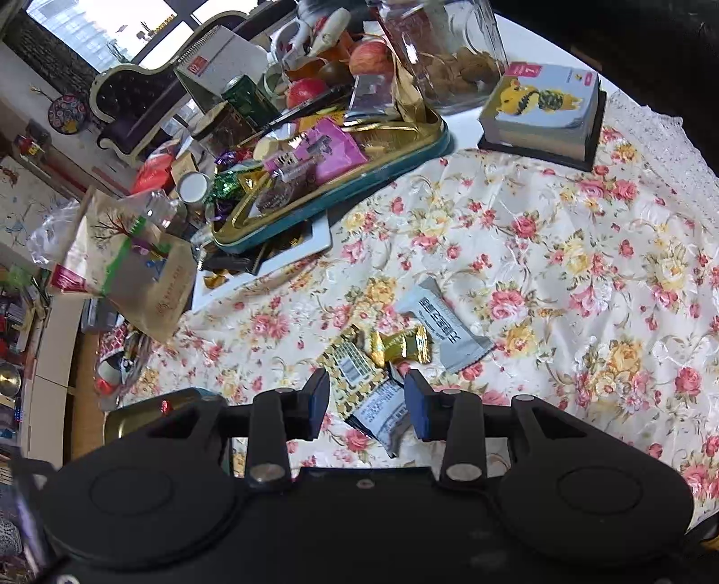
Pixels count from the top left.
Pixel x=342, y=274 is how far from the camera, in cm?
32.9 centimeters
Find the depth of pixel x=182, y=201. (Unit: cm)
45.4 centimeters
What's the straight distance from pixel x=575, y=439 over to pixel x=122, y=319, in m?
0.621 meters
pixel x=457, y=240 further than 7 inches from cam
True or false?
true
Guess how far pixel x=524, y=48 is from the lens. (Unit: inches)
14.3 inches
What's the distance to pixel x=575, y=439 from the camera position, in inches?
2.4 inches
